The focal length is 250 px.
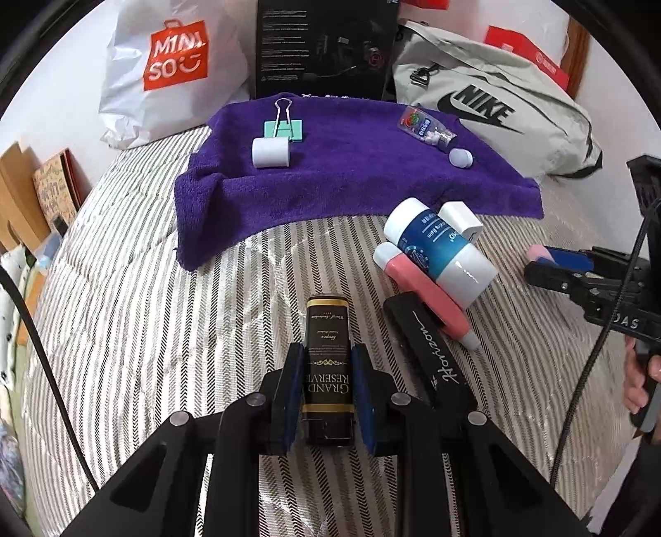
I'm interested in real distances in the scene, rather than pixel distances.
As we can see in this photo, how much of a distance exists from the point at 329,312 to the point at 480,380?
9.7 centimetres

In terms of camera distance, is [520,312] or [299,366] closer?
[299,366]

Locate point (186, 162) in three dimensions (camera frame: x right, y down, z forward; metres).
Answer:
(-0.155, -0.137, 0.224)

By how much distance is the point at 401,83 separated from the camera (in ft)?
1.01

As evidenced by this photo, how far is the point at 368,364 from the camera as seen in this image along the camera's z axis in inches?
3.97

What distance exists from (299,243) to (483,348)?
0.451 ft

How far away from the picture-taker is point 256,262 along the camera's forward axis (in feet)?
0.51

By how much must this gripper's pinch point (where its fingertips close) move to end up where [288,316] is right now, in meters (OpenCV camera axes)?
(-0.021, -0.019, 0.007)

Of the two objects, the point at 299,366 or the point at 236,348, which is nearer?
the point at 299,366

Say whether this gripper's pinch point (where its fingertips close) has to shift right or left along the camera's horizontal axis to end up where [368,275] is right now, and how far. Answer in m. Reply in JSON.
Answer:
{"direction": "right", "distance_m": 0.026}

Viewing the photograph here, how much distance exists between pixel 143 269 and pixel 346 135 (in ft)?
0.84

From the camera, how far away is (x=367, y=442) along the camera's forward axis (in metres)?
0.07

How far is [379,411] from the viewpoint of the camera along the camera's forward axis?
73 mm

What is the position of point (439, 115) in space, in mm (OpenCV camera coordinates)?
(171, -262, 293)

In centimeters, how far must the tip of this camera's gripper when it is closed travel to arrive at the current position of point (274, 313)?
3.6

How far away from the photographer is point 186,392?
0.11m

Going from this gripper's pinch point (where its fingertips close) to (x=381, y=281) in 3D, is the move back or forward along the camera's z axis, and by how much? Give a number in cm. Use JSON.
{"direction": "forward", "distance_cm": 2.4}

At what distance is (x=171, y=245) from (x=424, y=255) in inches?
6.78

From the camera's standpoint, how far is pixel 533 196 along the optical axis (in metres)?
0.19

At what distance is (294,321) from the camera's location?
136 millimetres

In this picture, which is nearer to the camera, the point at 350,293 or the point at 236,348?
the point at 236,348

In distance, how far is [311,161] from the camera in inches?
8.59

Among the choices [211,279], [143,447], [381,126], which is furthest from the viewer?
[381,126]

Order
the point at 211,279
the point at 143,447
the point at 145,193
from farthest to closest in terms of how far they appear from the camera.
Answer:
the point at 145,193, the point at 211,279, the point at 143,447

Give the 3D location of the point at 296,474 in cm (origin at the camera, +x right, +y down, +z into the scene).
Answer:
(-1.4, 8.5, 9.2)

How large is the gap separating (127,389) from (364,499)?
0.14 m

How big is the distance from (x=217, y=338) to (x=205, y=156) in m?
0.14
